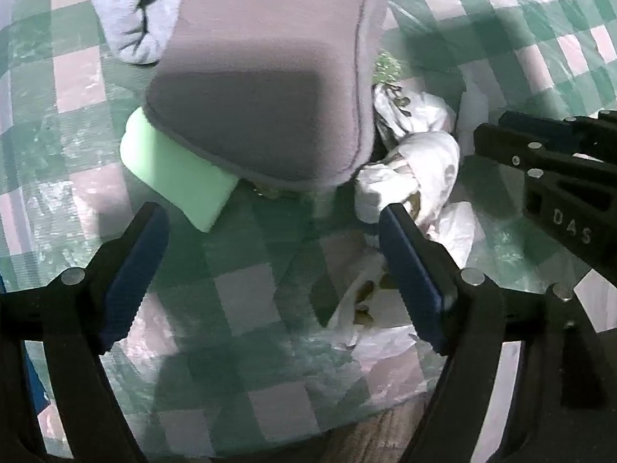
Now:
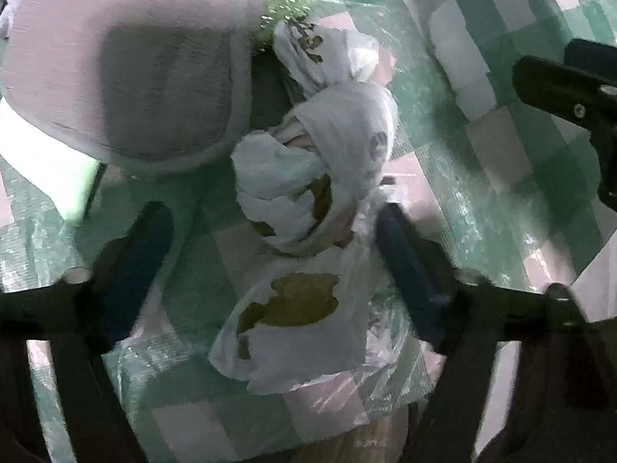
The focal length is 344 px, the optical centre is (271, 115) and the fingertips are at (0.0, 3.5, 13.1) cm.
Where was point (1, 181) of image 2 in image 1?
[126, 191]
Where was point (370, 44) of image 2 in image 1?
[440, 103]
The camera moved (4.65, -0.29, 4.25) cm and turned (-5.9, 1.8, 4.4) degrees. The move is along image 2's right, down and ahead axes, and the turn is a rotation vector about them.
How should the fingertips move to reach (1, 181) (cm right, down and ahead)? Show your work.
Match in image 1: (126, 191)
Lens distortion: too large to triangulate
Estimated depth ≈ 12.1 cm
Right of the camera ≈ -12.5 cm
Down from the camera ≈ 3.1 cm
From the fingertips = (right, down, depth) - fingertips = (-12.5, 3.1, 12.1) - (0.0, 3.5, 13.1) = (-12.5, -0.4, -1.0) cm
Between the fingers? no
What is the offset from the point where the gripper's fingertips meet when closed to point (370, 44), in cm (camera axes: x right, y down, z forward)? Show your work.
Match in image 1: (440, 103)
Lens distortion: too large to triangulate
Estimated depth ≈ 12.2 cm
Right of the camera ≈ 3.7 cm
Down from the camera ≈ -2.6 cm
From the fingertips = (right, down, depth) - fingertips = (3.7, -2.6, 12.2) - (0.0, 3.5, 13.1) = (3.7, -6.1, -0.9) cm
Between the fingers? no
